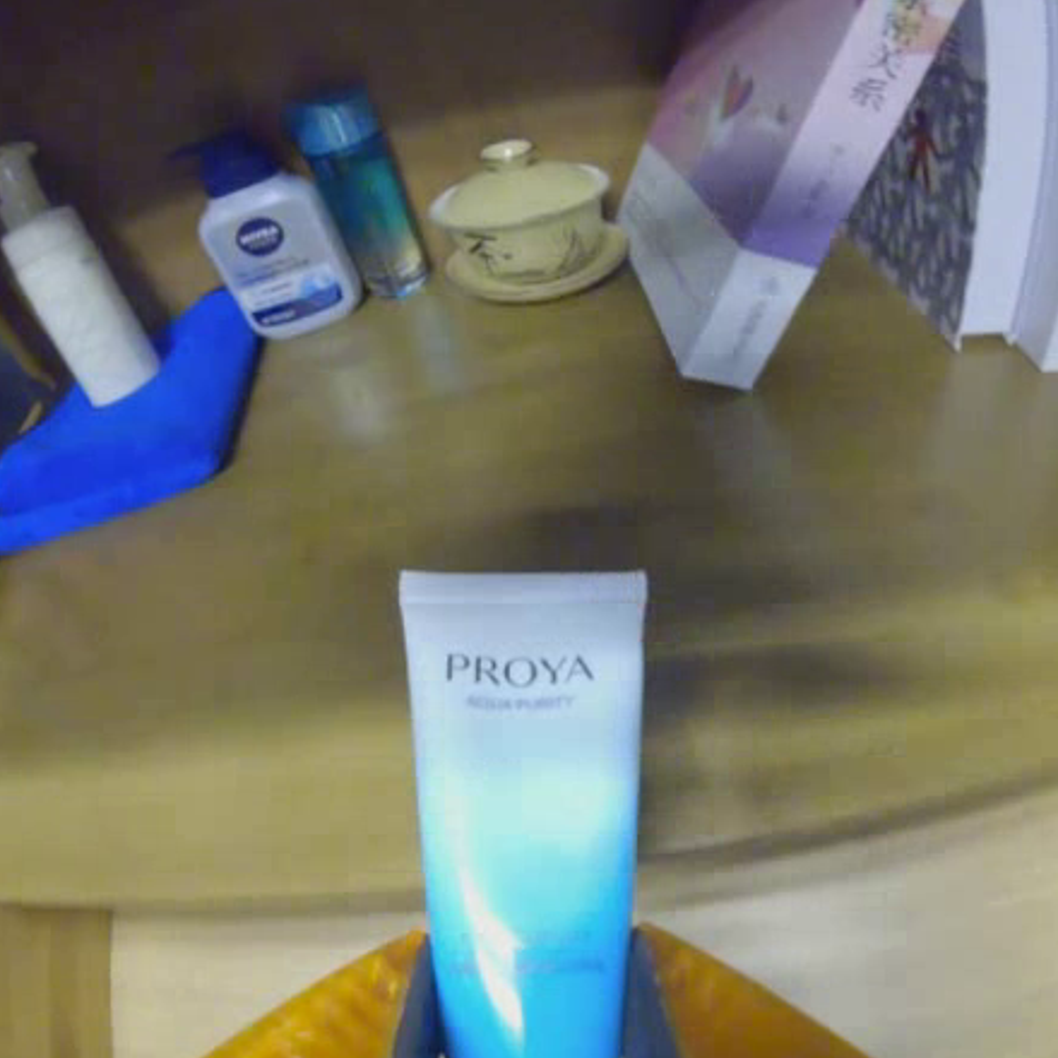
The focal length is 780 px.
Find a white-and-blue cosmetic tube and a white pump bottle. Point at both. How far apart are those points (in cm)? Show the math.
White-and-blue cosmetic tube: at (525, 813), depth ≈ 12.1 cm
White pump bottle: at (66, 277), depth ≈ 29.1 cm
Difference across the image ≈ 33.4 cm
Depth difference = 29.1 − 12.1 = 17.0 cm
Total distance = √(difference across the image² + depth difference²) = √(33.4² + 17.0²) = 37.5 cm
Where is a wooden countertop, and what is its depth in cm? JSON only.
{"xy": [907, 551], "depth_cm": 22.3}
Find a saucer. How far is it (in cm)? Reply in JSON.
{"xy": [542, 292], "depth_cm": 32.4}
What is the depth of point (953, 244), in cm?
23.3
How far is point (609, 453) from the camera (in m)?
0.27
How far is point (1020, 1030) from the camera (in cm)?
22.0
